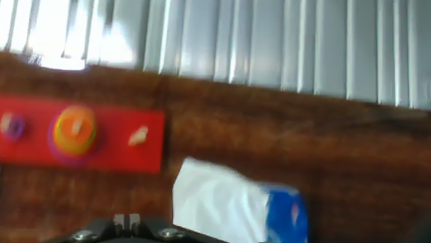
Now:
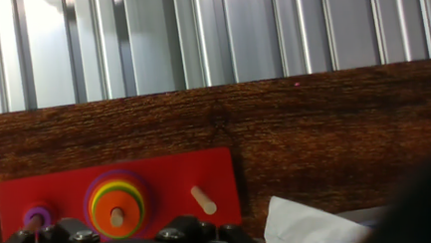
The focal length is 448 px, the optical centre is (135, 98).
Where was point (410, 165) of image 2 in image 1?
[285, 163]
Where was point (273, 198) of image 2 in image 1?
[187, 159]
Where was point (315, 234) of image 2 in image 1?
[208, 182]
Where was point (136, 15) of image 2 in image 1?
[121, 9]
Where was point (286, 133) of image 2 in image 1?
[205, 118]
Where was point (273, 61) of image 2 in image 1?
[208, 67]
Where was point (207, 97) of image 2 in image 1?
[156, 79]
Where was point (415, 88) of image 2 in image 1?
[299, 111]
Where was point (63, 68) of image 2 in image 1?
[59, 30]
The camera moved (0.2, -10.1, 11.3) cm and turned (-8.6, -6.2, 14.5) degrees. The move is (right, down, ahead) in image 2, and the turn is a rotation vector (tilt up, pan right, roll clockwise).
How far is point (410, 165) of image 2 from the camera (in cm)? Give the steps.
In image 1: (285, 163)
Lens distortion: small
Without the rotation = (285, 163) rotated by (8.6, 6.2, -14.5) degrees = (344, 50)
Parallax in y = 50 - 165 = -115 px
Pixels from centre = 50 - 98 = -48 px
Depth = (focal length * move down - pixels from centre * move ahead) / parallax = (448 * (-10.1) - (-48) * 11.3) / (-115) = (-4524.8 - (-542.4)) / (-115) = -3982.4 / (-115) = 34.6 cm
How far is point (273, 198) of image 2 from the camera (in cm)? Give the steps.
In image 1: (187, 159)
Lens distortion: small
Without the rotation = (187, 159) rotated by (8.6, 6.2, -14.5) degrees = (241, 71)
Parallax in y = 71 - 198 = -127 px
Pixels from centre = 71 - 98 = -27 px
Depth = (focal length * move down - pixels from centre * move ahead) / parallax = (448 * (-10.1) - (-27) * 11.3) / (-127) = (-4524.8 - (-305.1)) / (-127) = -4219.7 / (-127) = 33.2 cm
